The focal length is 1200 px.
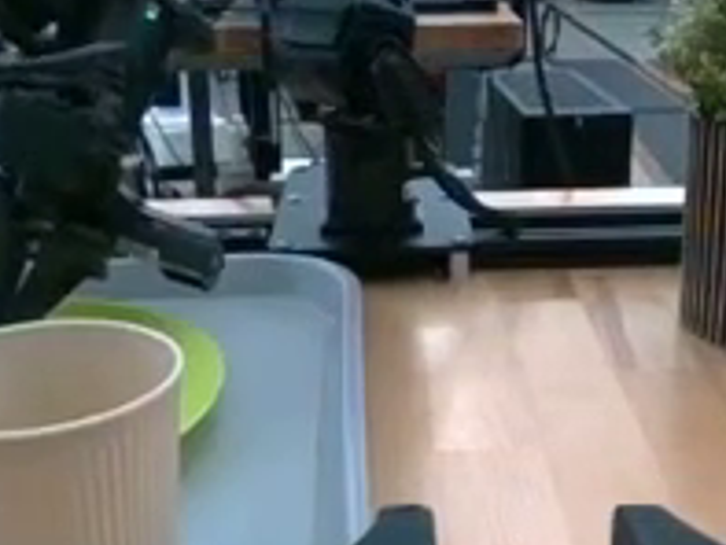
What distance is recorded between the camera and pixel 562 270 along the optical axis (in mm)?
760

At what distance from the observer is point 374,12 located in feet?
2.208

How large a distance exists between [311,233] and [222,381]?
18.6 cm

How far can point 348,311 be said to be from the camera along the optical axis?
62.4cm

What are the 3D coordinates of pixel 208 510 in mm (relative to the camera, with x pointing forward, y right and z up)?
(480, -62, -96)

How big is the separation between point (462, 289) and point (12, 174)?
0.284 m

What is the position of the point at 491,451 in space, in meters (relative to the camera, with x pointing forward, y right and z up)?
(0.525, 0.058, -0.080)

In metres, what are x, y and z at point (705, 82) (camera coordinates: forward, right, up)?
(0.588, 0.169, 0.092)

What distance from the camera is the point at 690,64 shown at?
0.591m

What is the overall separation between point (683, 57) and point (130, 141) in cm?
27.2

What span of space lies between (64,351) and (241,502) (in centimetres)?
14.2

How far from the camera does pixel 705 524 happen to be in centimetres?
45.7

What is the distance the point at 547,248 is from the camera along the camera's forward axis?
2.509 feet

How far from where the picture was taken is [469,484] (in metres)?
0.496

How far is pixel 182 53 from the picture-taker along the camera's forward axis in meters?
0.607

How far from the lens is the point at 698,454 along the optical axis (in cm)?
51.5
